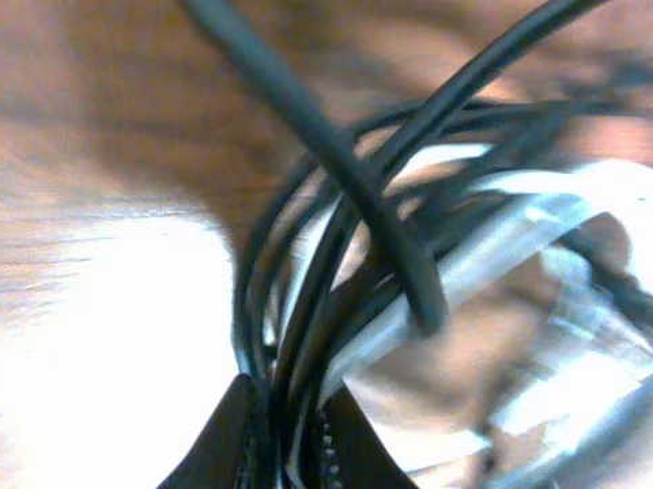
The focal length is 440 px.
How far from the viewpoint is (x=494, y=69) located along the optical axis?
13.3cm

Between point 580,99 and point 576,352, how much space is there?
0.332ft

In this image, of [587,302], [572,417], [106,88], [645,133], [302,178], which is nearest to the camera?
[106,88]

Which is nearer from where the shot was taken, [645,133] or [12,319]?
[12,319]

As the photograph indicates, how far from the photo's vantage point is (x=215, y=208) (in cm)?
12.2

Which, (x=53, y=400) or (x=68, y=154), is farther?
(x=53, y=400)

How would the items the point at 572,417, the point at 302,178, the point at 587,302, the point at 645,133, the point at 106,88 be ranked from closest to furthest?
1. the point at 106,88
2. the point at 302,178
3. the point at 645,133
4. the point at 587,302
5. the point at 572,417

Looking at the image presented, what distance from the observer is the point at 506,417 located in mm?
188

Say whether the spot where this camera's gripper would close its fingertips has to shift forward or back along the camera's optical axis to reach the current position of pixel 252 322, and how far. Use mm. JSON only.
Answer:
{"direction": "forward", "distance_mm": 41}

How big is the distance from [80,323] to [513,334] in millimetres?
151

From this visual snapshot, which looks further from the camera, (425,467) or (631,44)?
(425,467)

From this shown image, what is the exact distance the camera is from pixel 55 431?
131 millimetres

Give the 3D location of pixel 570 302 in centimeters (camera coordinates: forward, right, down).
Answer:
(17.7, 9.3, 2.2)

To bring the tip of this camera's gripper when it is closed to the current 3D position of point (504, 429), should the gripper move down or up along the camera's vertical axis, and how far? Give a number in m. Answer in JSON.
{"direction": "down", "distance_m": 0.044}

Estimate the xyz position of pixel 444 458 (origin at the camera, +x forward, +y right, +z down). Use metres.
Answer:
(0.185, 0.048, 0.088)

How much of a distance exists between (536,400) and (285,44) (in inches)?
6.72

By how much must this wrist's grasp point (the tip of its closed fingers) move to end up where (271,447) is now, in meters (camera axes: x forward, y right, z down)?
(-0.029, 0.001, -0.003)

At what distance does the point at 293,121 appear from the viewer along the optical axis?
119 mm

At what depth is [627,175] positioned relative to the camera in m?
0.16

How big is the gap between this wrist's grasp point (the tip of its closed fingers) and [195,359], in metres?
0.05

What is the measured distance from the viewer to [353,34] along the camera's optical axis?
0.12 metres

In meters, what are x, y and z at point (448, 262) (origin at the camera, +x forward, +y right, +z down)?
(0.154, 0.041, 0.006)

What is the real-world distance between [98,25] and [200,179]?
4.3 centimetres

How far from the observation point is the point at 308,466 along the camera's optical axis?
0.200 feet

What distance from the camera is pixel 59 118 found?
102mm

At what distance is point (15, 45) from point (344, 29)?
0.08 metres

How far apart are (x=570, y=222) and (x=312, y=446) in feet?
0.45
